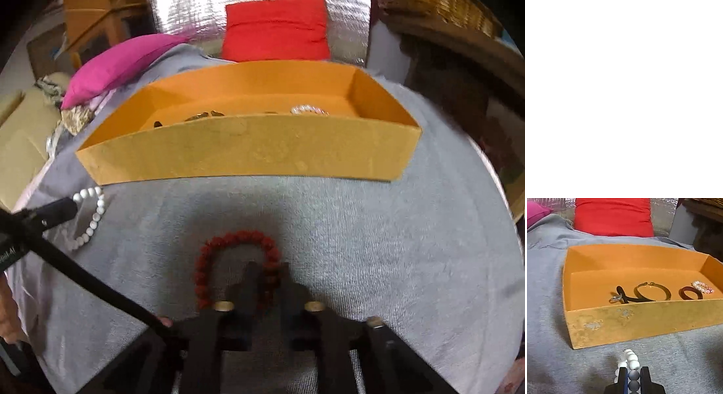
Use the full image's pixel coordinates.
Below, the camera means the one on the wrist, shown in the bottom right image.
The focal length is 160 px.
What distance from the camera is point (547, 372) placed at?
0.149 m

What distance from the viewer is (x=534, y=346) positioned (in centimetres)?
17.4

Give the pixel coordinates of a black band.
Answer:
(627, 299)

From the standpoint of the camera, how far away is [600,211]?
2.294 feet

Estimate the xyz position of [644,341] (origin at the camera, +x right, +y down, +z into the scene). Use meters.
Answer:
(0.026, 0.060, 0.198)

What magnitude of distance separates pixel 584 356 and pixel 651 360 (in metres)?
0.082

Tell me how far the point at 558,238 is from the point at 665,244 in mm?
418

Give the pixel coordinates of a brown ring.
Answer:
(690, 292)

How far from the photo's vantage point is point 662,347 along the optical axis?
192 mm

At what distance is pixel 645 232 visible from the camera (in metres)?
0.751

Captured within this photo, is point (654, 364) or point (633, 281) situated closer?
point (654, 364)

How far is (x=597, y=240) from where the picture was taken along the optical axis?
0.522m

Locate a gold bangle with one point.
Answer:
(652, 287)

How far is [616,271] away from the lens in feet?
1.129

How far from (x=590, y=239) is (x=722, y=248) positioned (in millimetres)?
858

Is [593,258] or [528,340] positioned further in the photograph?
[593,258]

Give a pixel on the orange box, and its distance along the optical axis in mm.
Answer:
(657,322), 188 mm

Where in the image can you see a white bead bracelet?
(631, 357)

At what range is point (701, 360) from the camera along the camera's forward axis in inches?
7.08

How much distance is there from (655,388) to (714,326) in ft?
0.699

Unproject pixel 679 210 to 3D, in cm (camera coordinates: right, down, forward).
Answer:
(34.8, -60.3, 91.3)

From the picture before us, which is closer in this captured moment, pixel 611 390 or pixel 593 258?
pixel 611 390

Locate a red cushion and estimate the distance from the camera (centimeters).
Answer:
[613, 209], 71.3 centimeters
